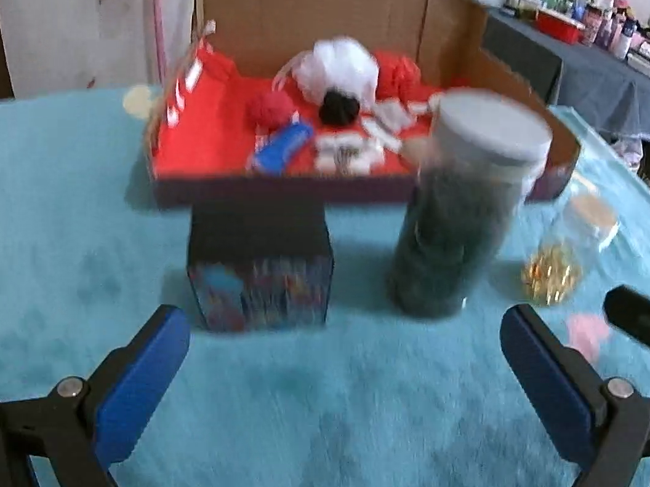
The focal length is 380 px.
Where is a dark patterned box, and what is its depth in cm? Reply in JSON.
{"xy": [259, 272], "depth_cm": 16.6}
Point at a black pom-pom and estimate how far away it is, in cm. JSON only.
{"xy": [340, 109], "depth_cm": 36.5}
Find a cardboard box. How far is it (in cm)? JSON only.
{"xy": [319, 3], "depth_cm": 41.9}
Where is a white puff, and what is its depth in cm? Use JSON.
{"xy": [343, 65], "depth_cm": 38.3}
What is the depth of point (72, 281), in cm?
20.5
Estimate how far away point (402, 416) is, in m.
0.17
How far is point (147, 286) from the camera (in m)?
0.21
